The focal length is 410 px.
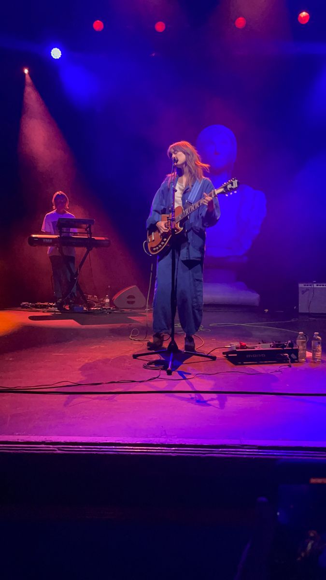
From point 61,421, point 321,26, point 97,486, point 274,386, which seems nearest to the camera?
point 97,486

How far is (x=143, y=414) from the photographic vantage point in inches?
87.0

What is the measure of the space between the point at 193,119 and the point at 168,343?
569cm

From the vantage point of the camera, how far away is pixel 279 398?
101 inches

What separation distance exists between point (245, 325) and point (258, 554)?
4955mm

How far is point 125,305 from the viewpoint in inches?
315

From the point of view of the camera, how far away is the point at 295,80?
802 cm

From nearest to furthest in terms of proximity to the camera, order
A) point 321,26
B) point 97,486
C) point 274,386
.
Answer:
point 97,486 → point 274,386 → point 321,26

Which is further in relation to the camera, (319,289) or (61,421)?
(319,289)

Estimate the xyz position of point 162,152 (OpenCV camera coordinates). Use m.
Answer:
(-0.02, -2.86, 8.48)

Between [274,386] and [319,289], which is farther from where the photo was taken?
[319,289]

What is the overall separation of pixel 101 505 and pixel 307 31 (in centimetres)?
859

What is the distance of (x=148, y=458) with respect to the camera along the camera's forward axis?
168cm

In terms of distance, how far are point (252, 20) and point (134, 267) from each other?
5.19 metres

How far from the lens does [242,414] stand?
2.23 meters

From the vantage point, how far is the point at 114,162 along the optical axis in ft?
28.0

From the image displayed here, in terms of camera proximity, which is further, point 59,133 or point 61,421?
point 59,133

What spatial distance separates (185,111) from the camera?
8.33 meters

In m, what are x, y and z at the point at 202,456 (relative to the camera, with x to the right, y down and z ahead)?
(0.16, 0.68, 1.67)

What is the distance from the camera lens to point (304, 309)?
7820mm

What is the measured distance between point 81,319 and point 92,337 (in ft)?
5.52

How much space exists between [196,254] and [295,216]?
5289mm

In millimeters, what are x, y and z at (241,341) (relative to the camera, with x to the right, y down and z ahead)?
(871, 569, 4516)
